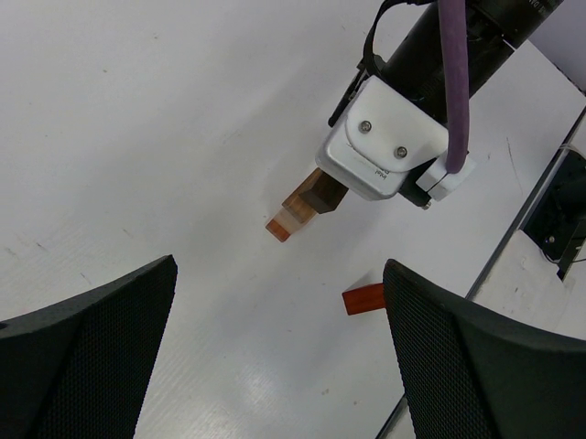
Which of pixel (544, 151) or pixel (281, 417) is the shorter distance from the camera?
[1] pixel (281, 417) [2] pixel (544, 151)
Answer: 1
Which is farther from the spot the photo was taken from, pixel (330, 341) or pixel (489, 27)?
[1] pixel (489, 27) [2] pixel (330, 341)
Answer: 2
Need depth of pixel (27, 212) from the camera.
[1] 0.191 meters [2] 0.387 meters
Answer: 2
How far apart, point to point, are pixel (544, 151) and pixel (350, 273)?
[1] 0.821 meters [2] 1.593 meters [3] 0.423 meters [4] 0.218 meters
Answer: 3
Given pixel (350, 273) and pixel (82, 392), return the one closer to the camera.
[1] pixel (350, 273) [2] pixel (82, 392)
Answer: 2
